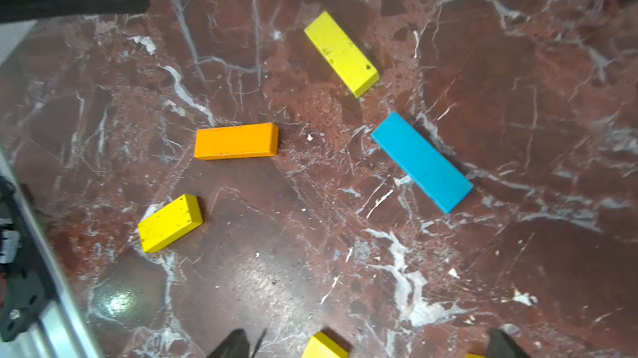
What is the depth gap between the gripper fingertips and the orange block located at (250,140), along the approach direction only? A rough figure will do.
0.21 m

How far left/right must the TCP travel to sit in line with the orange block located at (250,140)? A rough figure will do.
left: 0.11 m

Please estimate how far the blue block located at (439,179) lies ahead of the gripper tips along its pointing axis. A rough figure will do.
0.15 m

Would you say the outer yellow block located at (175,219) is less than 0.1 m from the gripper's fingertips?
no

What's the horizontal offset of the blue block located at (439,179) from the tool tip in this view? A rough figure will do.
right: 0.06 m

